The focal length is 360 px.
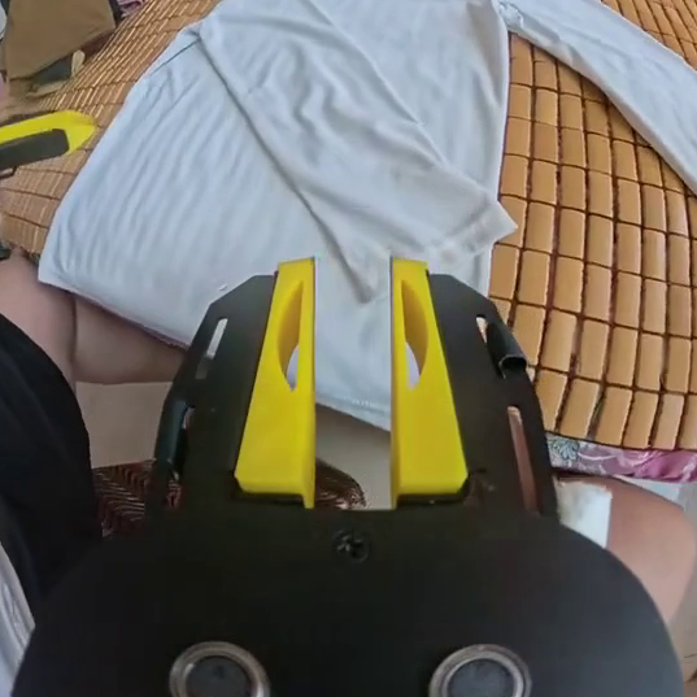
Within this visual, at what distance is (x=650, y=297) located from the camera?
21.4 centimetres

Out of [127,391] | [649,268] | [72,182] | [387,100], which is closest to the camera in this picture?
[649,268]

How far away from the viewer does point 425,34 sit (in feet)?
0.905

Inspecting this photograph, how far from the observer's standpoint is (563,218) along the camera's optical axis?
234 mm

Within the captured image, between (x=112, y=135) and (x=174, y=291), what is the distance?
0.894ft

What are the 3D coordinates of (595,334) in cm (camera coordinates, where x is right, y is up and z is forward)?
(17.3, 0.2, 22.4)

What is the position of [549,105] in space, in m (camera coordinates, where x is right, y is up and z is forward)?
(0.182, 0.204, 0.241)

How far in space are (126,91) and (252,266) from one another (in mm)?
386

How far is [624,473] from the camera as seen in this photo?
0.232 meters

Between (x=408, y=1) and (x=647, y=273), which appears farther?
(x=408, y=1)

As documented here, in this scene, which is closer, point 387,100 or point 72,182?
point 387,100

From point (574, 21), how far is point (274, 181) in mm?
378

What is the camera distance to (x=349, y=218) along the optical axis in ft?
0.877

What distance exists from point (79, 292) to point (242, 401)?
39.3 centimetres

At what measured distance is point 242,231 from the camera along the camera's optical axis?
0.945 feet

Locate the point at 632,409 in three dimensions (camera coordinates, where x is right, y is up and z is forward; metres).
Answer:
(0.197, -0.054, 0.213)

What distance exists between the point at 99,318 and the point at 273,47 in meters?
0.432

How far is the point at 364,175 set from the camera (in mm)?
269

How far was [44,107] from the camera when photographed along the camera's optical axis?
44.2 cm

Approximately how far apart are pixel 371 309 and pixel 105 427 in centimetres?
115.4

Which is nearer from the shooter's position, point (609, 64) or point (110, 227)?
point (609, 64)

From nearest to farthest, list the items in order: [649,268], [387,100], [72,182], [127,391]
[649,268], [387,100], [72,182], [127,391]

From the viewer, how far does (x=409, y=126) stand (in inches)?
10.44
